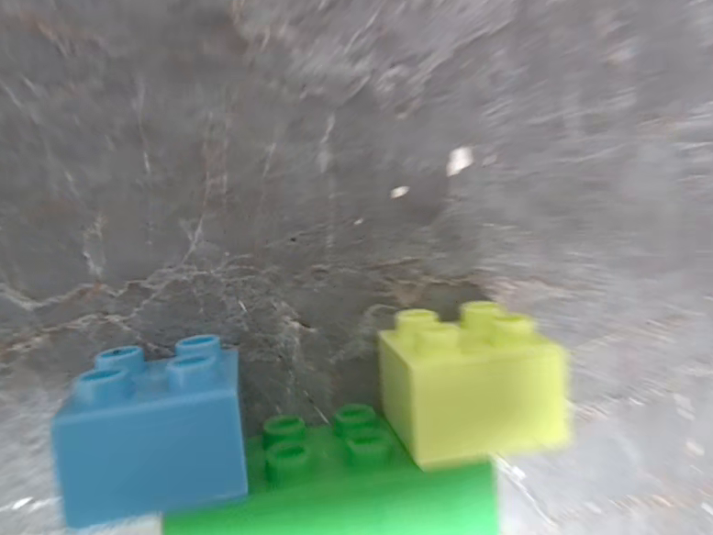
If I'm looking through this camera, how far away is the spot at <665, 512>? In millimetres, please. Its depth is about 162 mm.
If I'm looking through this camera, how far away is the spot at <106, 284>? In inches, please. 5 in or so.
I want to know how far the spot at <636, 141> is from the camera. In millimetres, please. 152 mm.
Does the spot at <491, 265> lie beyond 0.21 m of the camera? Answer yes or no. No
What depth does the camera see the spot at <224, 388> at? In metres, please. I'd estimate 0.10 m.
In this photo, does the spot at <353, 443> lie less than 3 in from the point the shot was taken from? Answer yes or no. No
